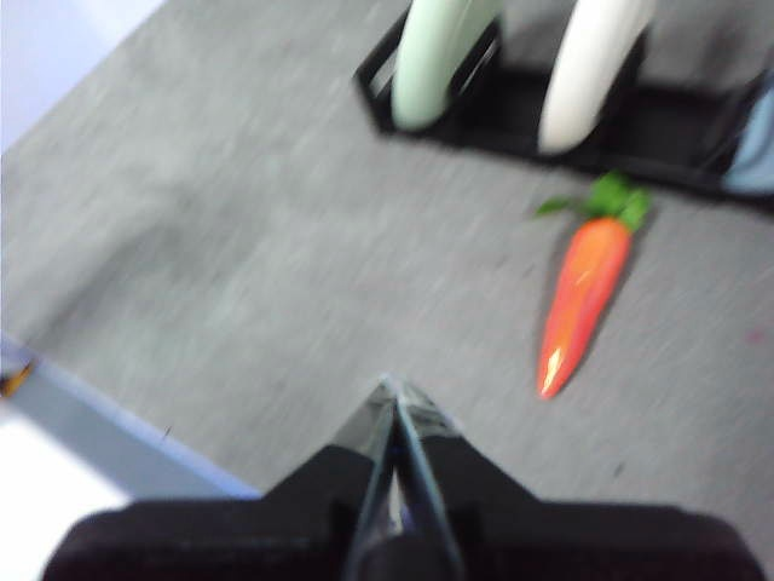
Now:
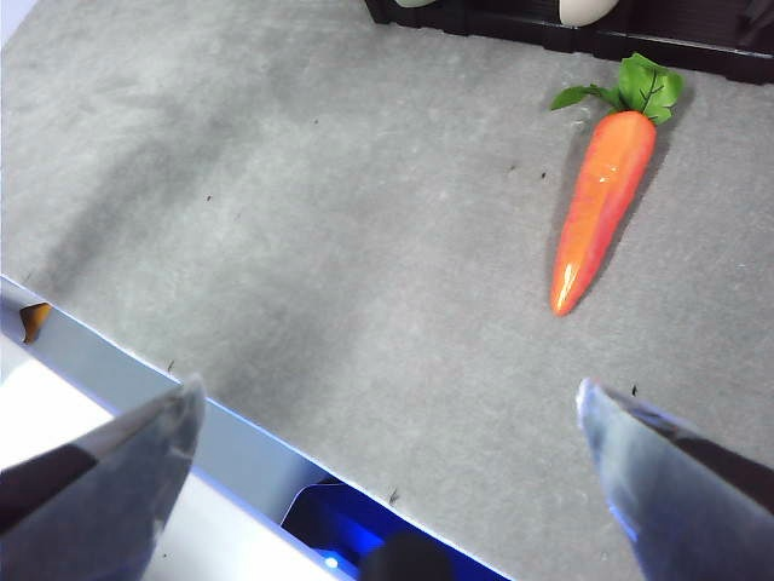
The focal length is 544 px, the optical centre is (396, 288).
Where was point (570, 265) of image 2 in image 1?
[555, 353]
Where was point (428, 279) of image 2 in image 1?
[424, 359]
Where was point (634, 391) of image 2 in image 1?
[618, 470]
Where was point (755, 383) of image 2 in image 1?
[727, 464]
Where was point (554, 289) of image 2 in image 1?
[541, 374]
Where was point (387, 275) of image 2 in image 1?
[385, 354]
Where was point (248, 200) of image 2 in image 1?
[254, 280]
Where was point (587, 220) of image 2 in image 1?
[570, 311]
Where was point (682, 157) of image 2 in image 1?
[651, 262]
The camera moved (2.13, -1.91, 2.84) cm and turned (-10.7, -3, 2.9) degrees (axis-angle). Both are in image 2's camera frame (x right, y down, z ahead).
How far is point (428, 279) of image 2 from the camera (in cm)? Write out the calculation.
In image 1: (424, 359)
Lens distortion: small
Corrected for the turn = (424, 359) rotated by (10.7, 3, -2.9) degrees = (453, 255)
Parallax in x = 453 - 428 = 25 px
Pixels from centre = 453 - 396 = 57 px
Depth = (focal length * move right - pixels from centre * move ahead) / parallax = (544 * 2.13 - 57 * 2.84) / 25 = (1158.72 - 161.88) / 25 = 996.84 / 25 = 39.9 cm
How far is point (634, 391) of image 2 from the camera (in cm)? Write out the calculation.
In image 1: (618, 470)
Lens distortion: small
Corrected for the turn = (618, 470) rotated by (10.7, 3, -2.9) degrees = (648, 354)
Parallax in y = 354 - 391 = -37 px
Pixels from centre = 354 - 288 = 66 px
Depth = (focal length * move down - pixels from centre * move ahead) / parallax = (544 * (-1.91) - 66 * 2.84) / (-37) = (-1039.04 - 187.44) / (-37) = -1226.48 / (-37) = 33.1 cm
